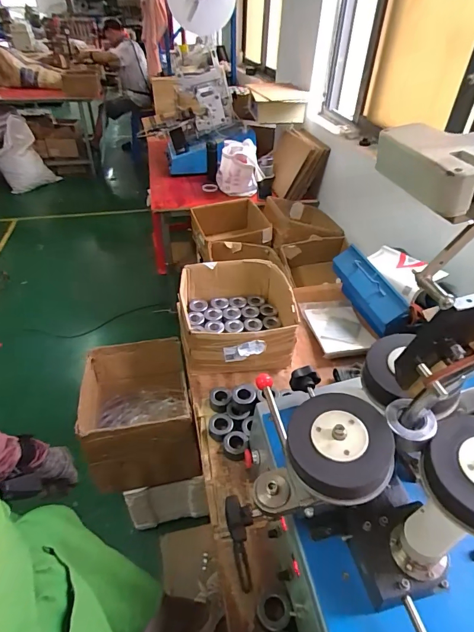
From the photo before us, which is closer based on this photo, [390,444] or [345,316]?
[390,444]

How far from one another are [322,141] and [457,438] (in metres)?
1.696

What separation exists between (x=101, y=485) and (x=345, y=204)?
166.1cm

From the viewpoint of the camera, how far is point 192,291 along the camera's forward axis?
4.110ft

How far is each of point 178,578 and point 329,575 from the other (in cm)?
83.9

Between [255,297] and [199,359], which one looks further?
[255,297]

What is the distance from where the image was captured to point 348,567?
56.8 cm

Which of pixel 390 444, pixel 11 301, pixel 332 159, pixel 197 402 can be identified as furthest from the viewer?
pixel 11 301

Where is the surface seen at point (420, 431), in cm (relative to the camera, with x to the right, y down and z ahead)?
(23.5, 14.8, 47.7)

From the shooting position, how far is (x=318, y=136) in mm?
1872

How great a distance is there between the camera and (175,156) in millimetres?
2101

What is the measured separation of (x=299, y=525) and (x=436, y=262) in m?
0.480

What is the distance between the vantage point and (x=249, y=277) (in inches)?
49.62

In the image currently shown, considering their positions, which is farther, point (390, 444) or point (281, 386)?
point (281, 386)

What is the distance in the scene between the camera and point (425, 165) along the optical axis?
0.899 ft

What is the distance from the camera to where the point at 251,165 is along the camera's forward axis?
6.191ft

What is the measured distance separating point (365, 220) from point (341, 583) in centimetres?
170.1

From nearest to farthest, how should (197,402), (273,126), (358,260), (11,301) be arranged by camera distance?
(197,402), (358,260), (273,126), (11,301)

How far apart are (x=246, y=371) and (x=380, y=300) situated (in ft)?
1.516

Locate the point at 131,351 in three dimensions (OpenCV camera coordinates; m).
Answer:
(-0.336, 0.114, 1.187)

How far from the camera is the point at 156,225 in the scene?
2220 mm

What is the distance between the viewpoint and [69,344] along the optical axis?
2.007 m

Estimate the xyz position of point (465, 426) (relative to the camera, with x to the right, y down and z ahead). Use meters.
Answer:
(0.297, 0.144, 0.484)
